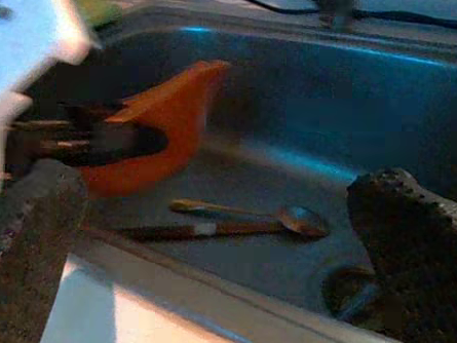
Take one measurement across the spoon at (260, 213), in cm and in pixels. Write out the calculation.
Physical size ≈ 17.3 cm
Opposite edges: (183, 199), (325, 225)
Apparent size = √((325 − 183)² + (225 − 199)²) = 144 px
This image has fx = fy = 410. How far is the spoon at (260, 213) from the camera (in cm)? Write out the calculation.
Distance = focal length × physical size / apparent size = 410 × 17.3 / 144 = 49.3 cm
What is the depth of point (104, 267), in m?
0.199
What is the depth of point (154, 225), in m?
0.486
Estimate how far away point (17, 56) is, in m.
0.148
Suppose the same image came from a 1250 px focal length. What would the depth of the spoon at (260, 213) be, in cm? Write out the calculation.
Distance = focal length × physical size / apparent size = 1250 × 17.3 / 144 = 150.2 cm
